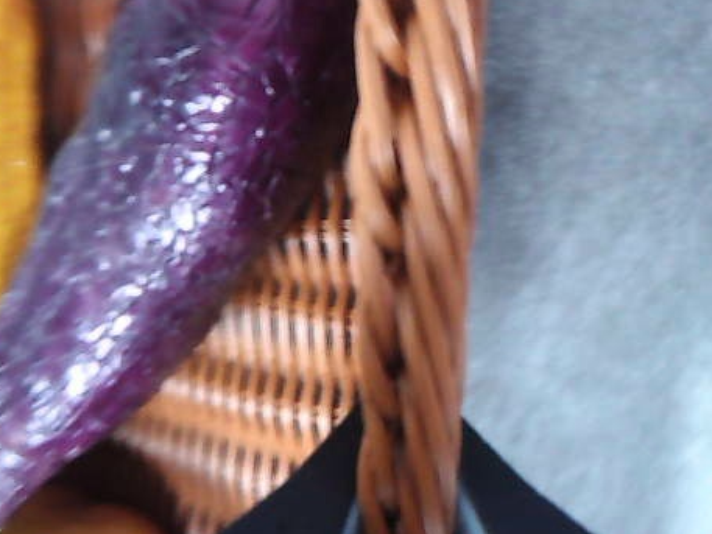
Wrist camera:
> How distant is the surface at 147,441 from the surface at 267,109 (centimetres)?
about 11.8 centimetres
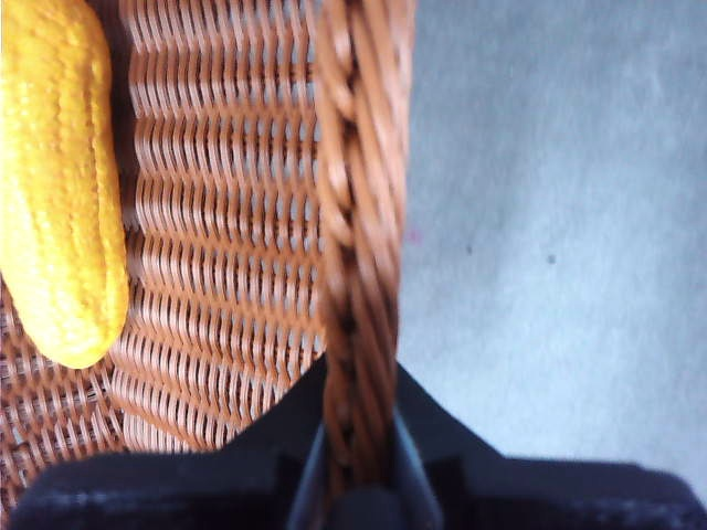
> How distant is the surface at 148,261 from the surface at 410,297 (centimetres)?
about 17.8 centimetres
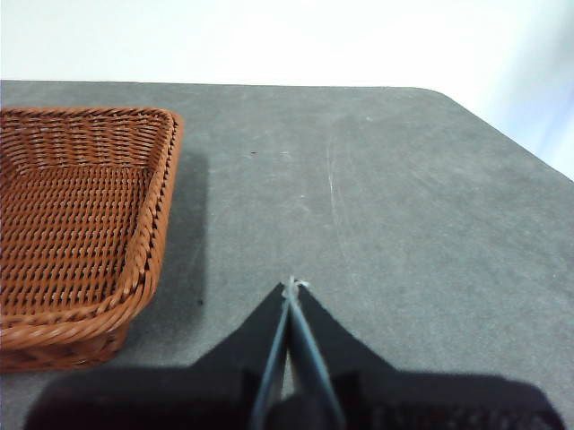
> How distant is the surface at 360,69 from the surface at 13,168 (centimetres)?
about 57.9 centimetres
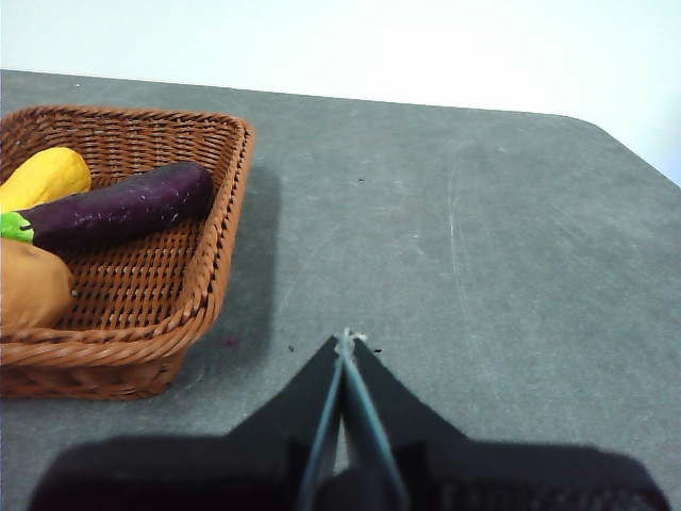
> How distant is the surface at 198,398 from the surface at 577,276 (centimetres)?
about 30.3 centimetres
